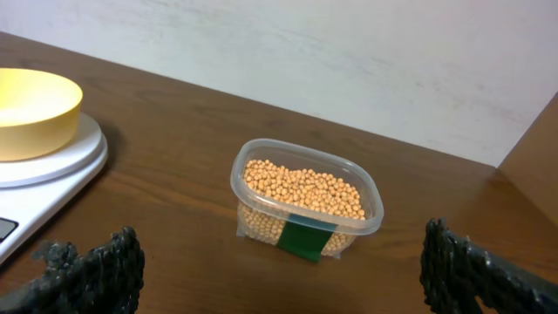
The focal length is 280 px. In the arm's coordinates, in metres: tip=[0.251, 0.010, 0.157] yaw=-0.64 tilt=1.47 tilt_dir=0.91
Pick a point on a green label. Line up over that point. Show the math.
Green label: pixel (304, 238)
Going straight down, the gripper lands: below the picture
Offset right in the picture: about 0.059 m
Offset up in the picture: about 0.139 m
Picture right, in the arm's axes = (cos(yaw), sin(yaw)) = (cos(-0.64), sin(-0.64)) = (0.802, -0.597)
Picture up, in the arm's axes = (-sin(yaw), cos(yaw)) = (0.597, 0.802)
Move = offset right * picture right + offset up * picture up = 0.059 * (0.802, -0.597) + 0.139 * (0.597, 0.802) = (0.130, 0.076) m
Goal = tip + move = (0.251, 0.010) + (0.130, 0.076) = (0.381, 0.086) m
Distance to move = sqrt(0.130^2 + 0.076^2) = 0.151 m
Lined up to begin with (within 0.02 m)? 0.151 >= 0.02, so no
